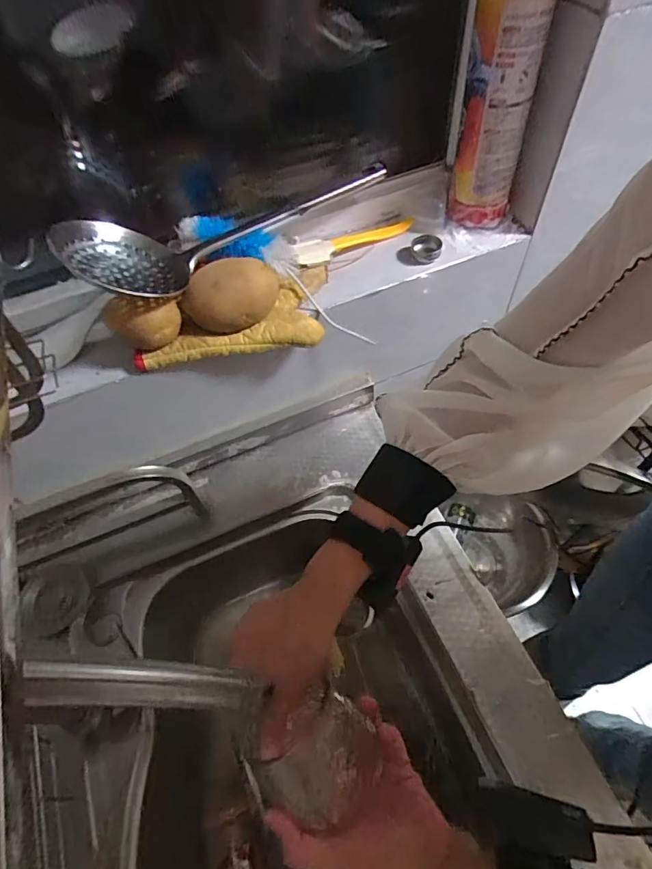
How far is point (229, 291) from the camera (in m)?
0.493
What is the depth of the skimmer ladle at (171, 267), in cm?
53.2
